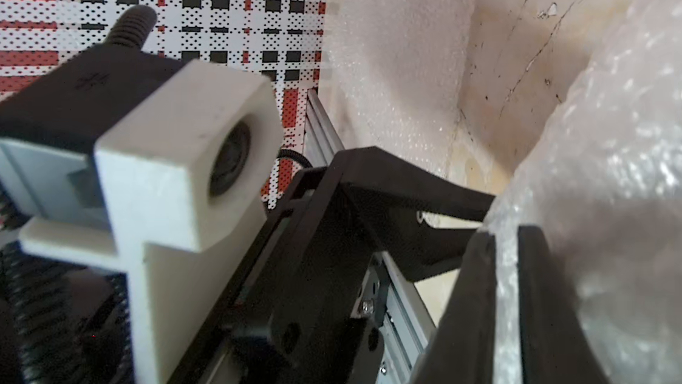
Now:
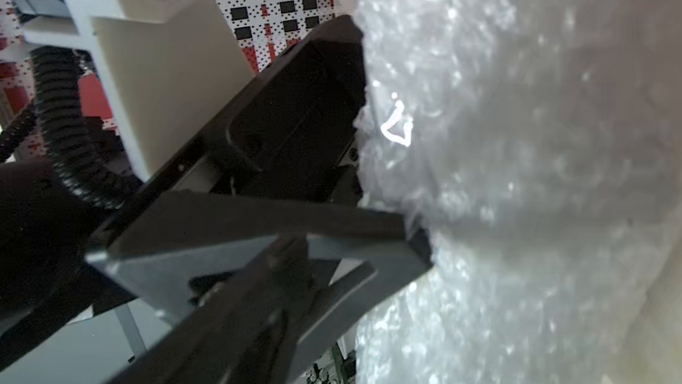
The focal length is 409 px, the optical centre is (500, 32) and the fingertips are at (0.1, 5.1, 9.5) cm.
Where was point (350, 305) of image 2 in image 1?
out of view
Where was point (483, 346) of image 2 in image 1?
out of view
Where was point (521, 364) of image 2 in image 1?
out of view
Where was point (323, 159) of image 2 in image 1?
[341, 310]
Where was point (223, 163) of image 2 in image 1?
[249, 356]
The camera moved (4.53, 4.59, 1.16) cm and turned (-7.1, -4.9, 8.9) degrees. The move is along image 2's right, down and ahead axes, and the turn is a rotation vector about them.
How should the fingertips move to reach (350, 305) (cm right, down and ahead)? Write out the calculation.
Match in image 1: out of view, so can't triangulate
Depth by eye ~ 12.2 cm
Right of the camera ~ -4.5 cm
Down from the camera ~ 7.6 cm
From the fingertips = (right, down, depth) - fingertips = (-4.5, 7.6, 12.2) - (0.1, 5.1, 9.5) = (-4.6, 2.5, 2.7) cm
Between the fingers? no
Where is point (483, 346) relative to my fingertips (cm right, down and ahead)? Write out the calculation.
Match in image 1: out of view, so can't triangulate
Depth by eye ~ 11.3 cm
Right of the camera ~ -0.5 cm
Down from the camera ~ 8.1 cm
From the fingertips = (right, down, depth) - fingertips = (-0.5, 8.1, 11.3) - (0.1, 5.1, 9.5) = (-0.6, 3.0, 1.8) cm
Between the fingers? no
